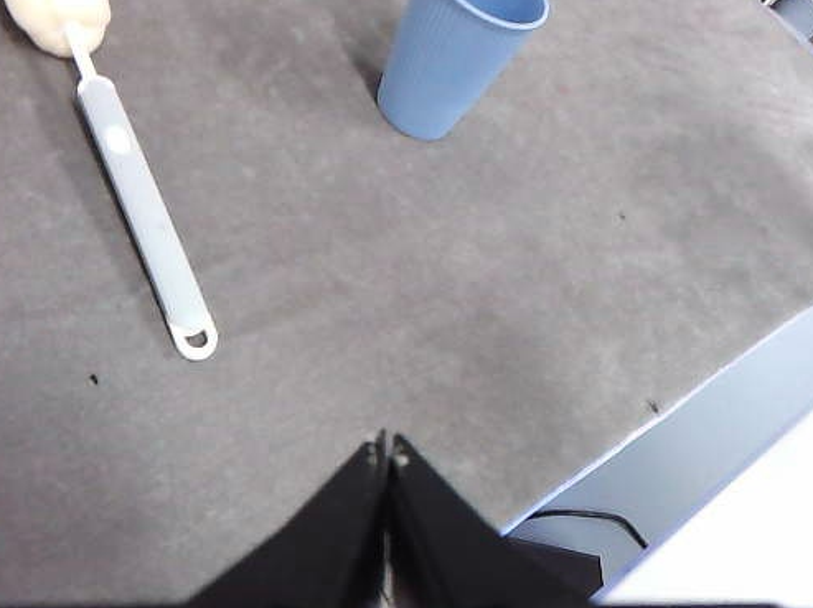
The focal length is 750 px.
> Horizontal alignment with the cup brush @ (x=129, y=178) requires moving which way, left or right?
left
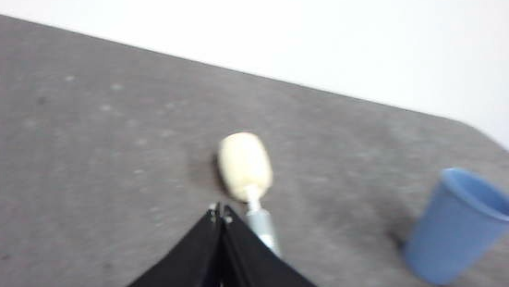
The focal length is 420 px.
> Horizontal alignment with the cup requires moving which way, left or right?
right
